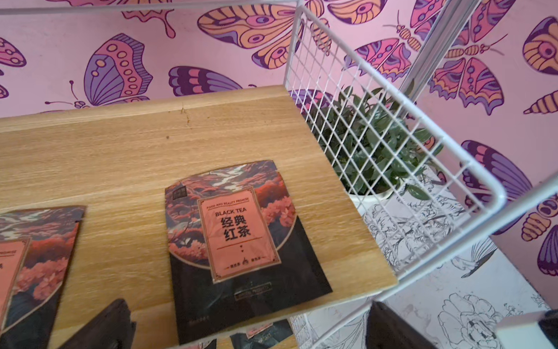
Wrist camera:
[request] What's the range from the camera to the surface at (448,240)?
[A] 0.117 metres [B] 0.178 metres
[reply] [A]
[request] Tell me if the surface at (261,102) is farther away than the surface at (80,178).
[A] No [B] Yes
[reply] [B]
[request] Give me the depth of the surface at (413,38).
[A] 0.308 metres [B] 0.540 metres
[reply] [B]
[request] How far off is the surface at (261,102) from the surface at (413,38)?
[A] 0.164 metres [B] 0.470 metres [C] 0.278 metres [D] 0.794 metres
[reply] [B]
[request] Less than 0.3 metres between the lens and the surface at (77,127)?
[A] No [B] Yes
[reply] [B]
